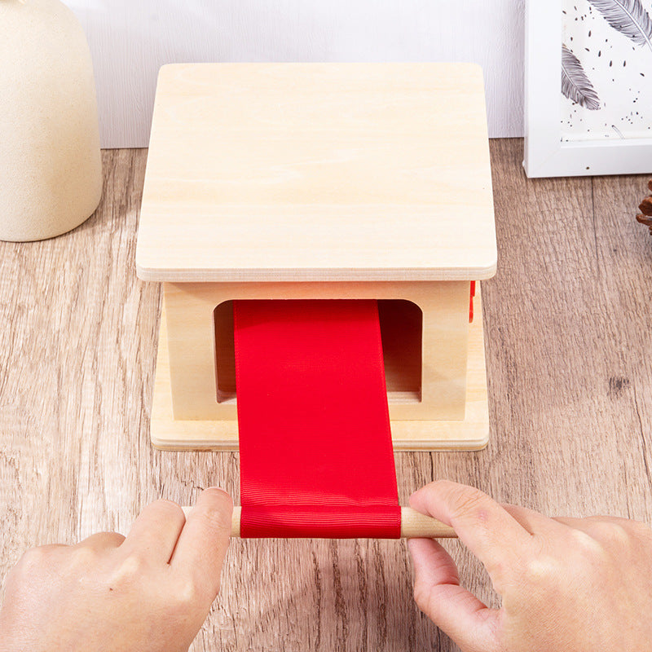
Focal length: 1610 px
The depth of the wooden base board @ (400,430) is 68.4 centimetres.
Comparing pixel (190,44) with the wooden box @ (322,230), the nearer to the camera is the wooden box @ (322,230).
The vector from the wooden box @ (322,230) to the wooden base board @ (400,430) has a length of 10.4 centimetres.
Of the wooden handle rod @ (407,524) and pixel (510,37), nearest the camera position is the wooden handle rod @ (407,524).
The camera sees the red ribbon @ (313,420) at a depth of 62.5 centimetres.
